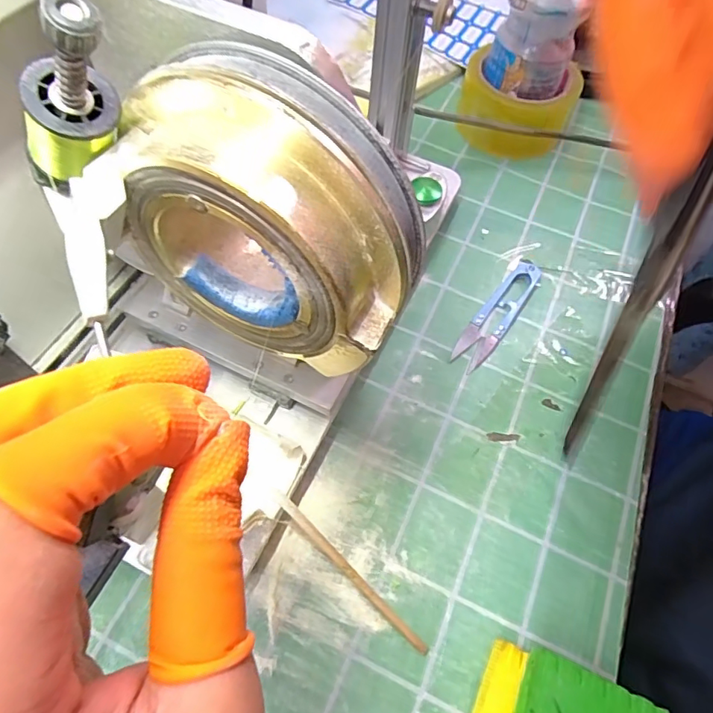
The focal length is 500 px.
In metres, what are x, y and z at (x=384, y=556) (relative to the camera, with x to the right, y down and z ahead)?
(0.016, 0.112, 0.279)

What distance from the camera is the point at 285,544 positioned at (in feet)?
0.913

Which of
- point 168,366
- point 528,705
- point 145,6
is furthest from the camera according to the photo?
point 528,705

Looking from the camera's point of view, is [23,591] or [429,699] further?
[429,699]

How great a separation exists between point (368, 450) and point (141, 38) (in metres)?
0.230

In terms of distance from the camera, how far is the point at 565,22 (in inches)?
14.34

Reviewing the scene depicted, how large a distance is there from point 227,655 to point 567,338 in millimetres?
314

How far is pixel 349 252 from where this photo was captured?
0.163 m

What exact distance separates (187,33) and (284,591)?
0.829 ft

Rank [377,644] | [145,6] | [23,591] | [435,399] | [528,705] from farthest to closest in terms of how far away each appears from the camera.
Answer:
[435,399]
[377,644]
[528,705]
[145,6]
[23,591]

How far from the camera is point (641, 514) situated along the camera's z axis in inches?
11.66

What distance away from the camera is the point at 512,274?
37.1 centimetres

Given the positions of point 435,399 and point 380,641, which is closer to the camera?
point 380,641

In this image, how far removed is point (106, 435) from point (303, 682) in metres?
0.211

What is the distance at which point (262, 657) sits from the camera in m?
0.252

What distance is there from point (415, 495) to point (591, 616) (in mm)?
112

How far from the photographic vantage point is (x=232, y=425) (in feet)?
0.407

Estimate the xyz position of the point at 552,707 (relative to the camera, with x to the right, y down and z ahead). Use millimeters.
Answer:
(89, 159, 227)

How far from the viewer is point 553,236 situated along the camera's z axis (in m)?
0.402

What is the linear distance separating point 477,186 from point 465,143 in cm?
5.4

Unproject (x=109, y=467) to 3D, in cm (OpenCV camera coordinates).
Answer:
(-4.8, 2.2, 9.7)

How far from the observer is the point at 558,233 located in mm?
403

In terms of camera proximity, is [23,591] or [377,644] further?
[377,644]
